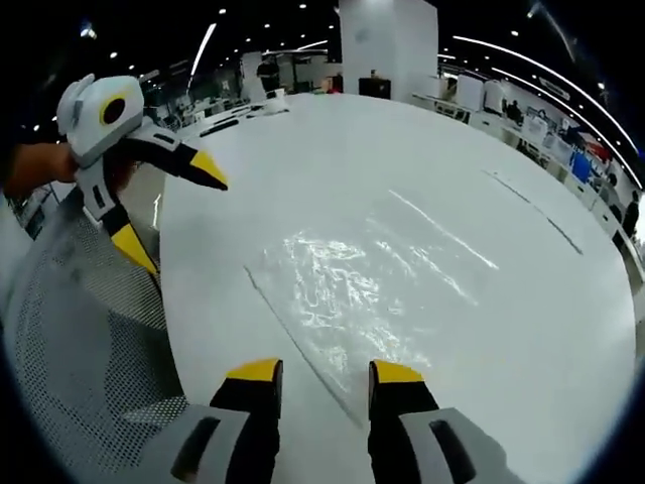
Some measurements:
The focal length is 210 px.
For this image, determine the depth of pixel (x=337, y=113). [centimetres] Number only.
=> 62.7
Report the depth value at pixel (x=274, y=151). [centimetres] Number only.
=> 38.6
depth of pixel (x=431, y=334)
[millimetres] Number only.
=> 145
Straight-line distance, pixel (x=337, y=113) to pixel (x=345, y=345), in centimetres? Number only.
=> 75.0
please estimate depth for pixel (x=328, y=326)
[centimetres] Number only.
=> 15.6
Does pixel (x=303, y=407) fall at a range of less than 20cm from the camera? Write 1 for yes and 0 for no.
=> 1
